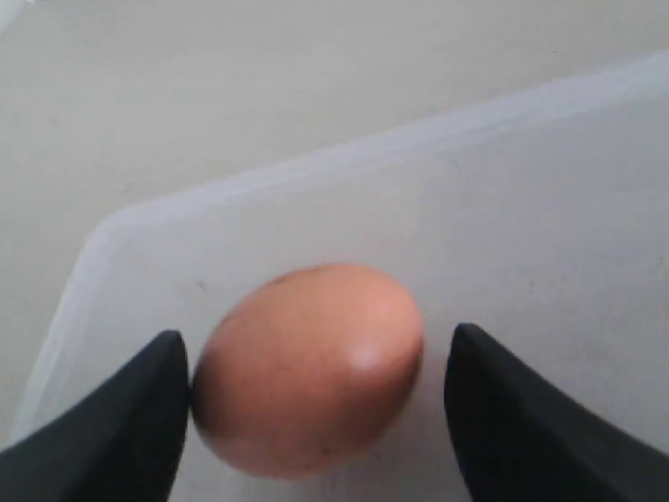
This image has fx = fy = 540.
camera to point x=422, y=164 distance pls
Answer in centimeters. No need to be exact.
Depth: 19 centimeters.

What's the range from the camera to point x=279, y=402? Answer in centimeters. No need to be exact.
Roughly 10 centimeters.

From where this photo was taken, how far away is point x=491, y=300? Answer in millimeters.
About 146 millimeters.

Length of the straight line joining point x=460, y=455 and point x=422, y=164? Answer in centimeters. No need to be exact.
It comes to 10 centimeters.

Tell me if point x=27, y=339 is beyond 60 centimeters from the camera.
No.

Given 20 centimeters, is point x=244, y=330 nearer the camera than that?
Yes.

